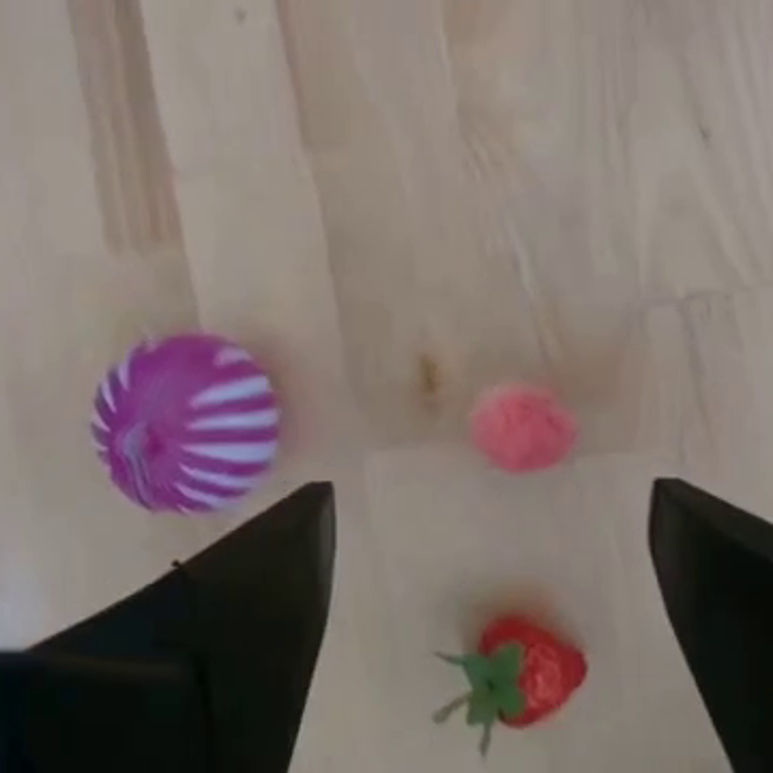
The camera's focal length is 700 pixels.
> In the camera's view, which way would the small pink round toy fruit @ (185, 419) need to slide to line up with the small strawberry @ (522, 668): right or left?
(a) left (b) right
b
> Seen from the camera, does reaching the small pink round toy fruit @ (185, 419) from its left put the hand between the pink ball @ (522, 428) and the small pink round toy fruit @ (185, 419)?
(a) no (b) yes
a
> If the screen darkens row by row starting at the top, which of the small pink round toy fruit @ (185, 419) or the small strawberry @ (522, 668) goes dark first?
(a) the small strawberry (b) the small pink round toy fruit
b
